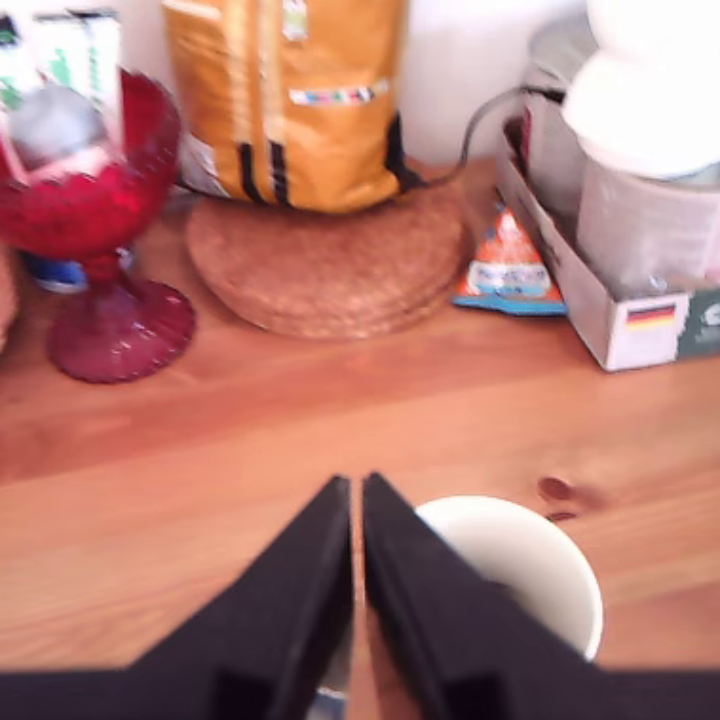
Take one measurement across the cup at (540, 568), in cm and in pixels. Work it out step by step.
Physical size ~ 6.8 cm
Opposite edges: (452, 496), (601, 617)
Apparent size = sqrt((601 - 452)**2 + (617 - 496)**2) = 192 px
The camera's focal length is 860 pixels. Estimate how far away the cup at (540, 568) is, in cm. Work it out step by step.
Distance = focal length * physical size / apparent size = 860 * 6.8 / 192 = 30.5 cm
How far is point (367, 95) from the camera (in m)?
0.499
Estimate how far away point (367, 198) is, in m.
0.549
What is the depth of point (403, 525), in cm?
11.1
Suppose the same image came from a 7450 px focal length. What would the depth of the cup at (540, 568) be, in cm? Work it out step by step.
Distance = focal length * physical size / apparent size = 7450 * 6.8 / 192 = 263.9 cm
